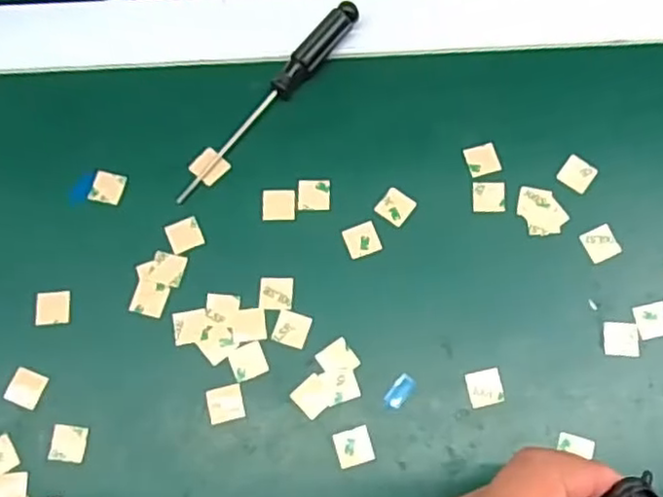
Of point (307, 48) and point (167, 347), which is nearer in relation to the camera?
point (167, 347)

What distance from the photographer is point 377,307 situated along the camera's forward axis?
12.34 inches

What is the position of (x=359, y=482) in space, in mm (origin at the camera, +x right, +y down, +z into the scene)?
(13, 102, 288)

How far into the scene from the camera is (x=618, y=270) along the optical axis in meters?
0.308

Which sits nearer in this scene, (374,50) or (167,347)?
(167,347)

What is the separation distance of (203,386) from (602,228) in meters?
0.201

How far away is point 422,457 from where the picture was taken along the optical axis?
28.9 centimetres

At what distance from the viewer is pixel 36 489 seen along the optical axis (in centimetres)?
29.8

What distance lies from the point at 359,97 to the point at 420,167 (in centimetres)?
4.9

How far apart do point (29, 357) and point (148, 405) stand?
2.38 inches

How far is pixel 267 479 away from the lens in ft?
0.957

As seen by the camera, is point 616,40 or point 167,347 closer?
point 167,347

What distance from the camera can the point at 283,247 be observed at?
32.6cm

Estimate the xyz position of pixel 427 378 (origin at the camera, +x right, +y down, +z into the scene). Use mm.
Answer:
(44, 59, 300)

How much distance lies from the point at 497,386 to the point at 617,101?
6.26 inches

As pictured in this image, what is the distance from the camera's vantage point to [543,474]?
0.224 meters

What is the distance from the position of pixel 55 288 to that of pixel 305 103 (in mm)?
151

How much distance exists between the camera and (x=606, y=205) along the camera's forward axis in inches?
12.56

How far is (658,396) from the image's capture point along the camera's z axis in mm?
289

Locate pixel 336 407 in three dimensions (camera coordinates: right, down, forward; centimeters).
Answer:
(0.3, 7.1, 29.9)

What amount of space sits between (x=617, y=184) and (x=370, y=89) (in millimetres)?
132
